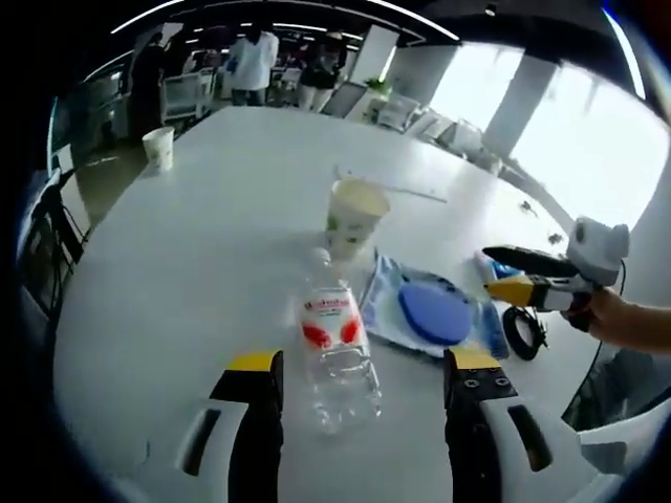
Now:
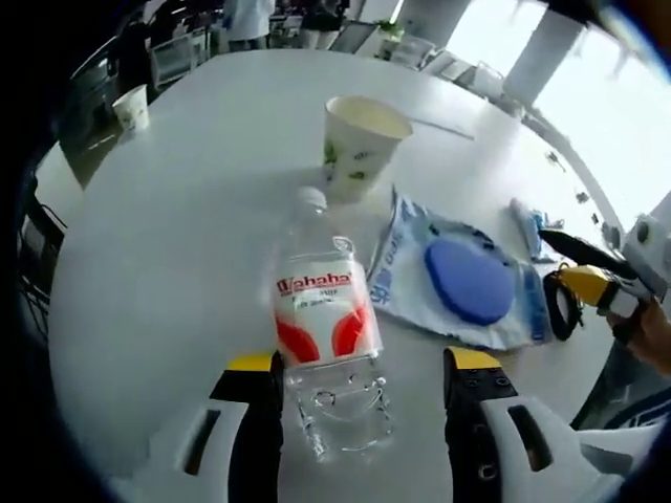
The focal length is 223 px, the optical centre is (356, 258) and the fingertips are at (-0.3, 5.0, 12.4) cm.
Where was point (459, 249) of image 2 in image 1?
[426, 292]
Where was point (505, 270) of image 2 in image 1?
[465, 306]
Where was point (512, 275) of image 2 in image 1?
[471, 309]
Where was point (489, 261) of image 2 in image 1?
[450, 299]
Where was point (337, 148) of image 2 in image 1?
[337, 220]
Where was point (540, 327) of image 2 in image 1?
[498, 347]
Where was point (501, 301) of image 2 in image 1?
[461, 327]
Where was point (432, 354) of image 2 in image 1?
[406, 365]
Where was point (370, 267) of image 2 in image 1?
[359, 302]
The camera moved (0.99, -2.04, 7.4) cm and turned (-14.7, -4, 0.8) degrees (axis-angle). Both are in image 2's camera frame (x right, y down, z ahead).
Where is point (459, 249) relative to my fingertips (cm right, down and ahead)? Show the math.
Match in image 1: (426, 292)
Lens distortion: too large to triangulate
Estimated depth: about 19.7 cm
Right of the camera: about 9.8 cm
Down from the camera: about -0.8 cm
From the fingertips = (right, down, depth) - fingertips = (9.8, -0.8, 19.7) - (-0.3, 5.0, 12.4) = (10.1, -5.8, 7.3) cm
If I closed now, would that point be between the fingertips? no
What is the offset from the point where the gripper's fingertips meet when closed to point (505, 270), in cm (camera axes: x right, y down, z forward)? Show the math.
Match in image 1: (465, 306)
Lens distortion: too large to triangulate
Estimated depth: about 20.4 cm
Right of the camera: about 16.3 cm
Down from the camera: about 1.3 cm
From the fingertips = (right, down, depth) - fingertips = (16.3, 1.3, 20.4) - (-0.3, 5.0, 12.4) = (16.6, -3.7, 8.0) cm
If I closed now, would that point be between the fingertips? no
